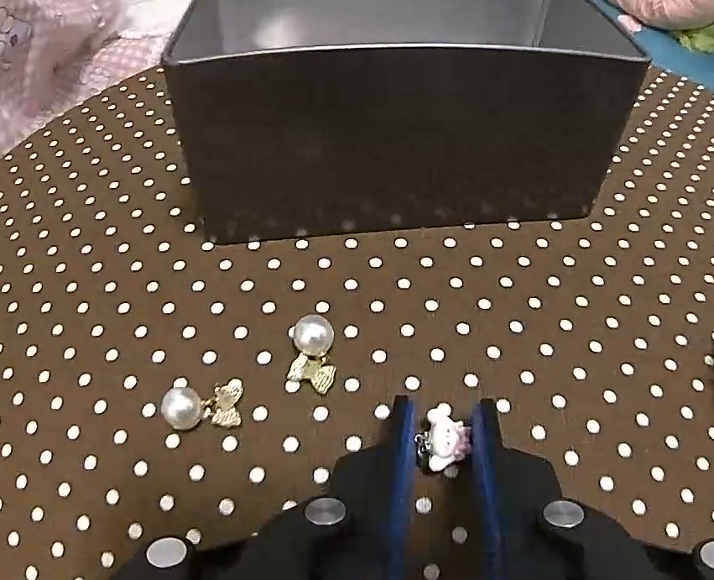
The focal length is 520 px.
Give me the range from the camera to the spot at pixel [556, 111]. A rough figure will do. The spot at pixel [556, 111] sits about 14 cm away.
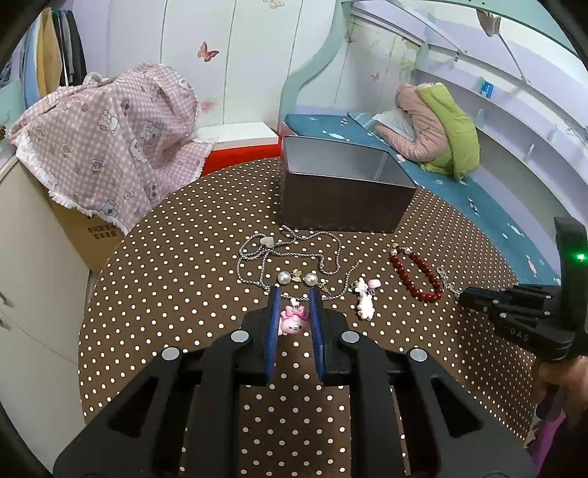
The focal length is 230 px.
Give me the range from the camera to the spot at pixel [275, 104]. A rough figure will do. The spot at pixel [275, 104] sits about 132 cm away.
